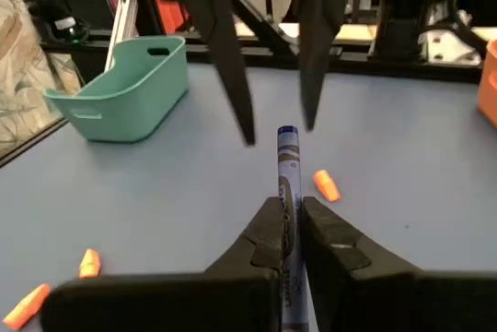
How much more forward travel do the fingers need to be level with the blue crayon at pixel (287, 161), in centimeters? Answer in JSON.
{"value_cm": 0.9}

